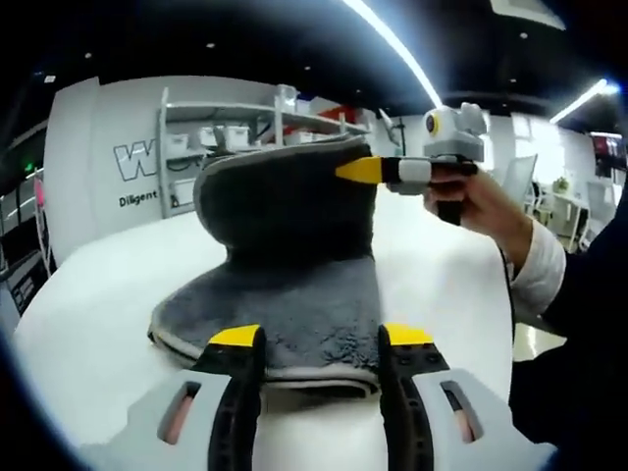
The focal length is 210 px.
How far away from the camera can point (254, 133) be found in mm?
2814

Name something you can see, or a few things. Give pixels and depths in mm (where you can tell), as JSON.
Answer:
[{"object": "white table", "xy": [89, 334]}, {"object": "grey towel", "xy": [285, 276], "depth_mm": 195}]

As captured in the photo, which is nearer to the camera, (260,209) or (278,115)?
(260,209)

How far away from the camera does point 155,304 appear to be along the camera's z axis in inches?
7.04

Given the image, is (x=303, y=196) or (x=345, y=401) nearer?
(x=345, y=401)

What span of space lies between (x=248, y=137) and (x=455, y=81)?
4.310 m

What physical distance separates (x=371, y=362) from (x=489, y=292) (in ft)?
0.530

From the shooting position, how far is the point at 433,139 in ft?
0.651

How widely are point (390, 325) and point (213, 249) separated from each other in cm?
34.3

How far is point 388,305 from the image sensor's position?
0.561 ft

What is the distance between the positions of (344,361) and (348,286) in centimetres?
8.3

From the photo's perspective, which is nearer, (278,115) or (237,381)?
(237,381)

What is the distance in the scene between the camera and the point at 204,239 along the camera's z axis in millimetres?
422

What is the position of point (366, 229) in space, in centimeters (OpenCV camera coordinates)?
(5.8, -0.8, 24.3)

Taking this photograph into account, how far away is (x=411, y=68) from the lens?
7.414 feet

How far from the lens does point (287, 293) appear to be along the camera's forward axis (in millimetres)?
164

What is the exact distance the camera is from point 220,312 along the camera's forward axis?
0.442 ft

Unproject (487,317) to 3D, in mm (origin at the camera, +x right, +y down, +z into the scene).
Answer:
(145, 70, 124)
